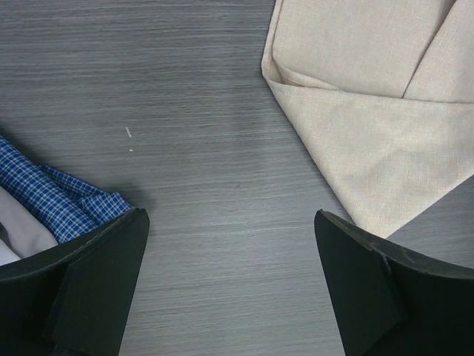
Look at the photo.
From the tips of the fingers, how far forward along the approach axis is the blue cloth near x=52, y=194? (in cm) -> Roughly 7.3 cm
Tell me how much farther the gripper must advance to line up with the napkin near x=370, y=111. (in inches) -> Roughly 6.3 in
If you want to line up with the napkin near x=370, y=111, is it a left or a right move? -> Right
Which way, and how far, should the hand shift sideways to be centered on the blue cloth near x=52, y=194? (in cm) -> 16.0 cm left
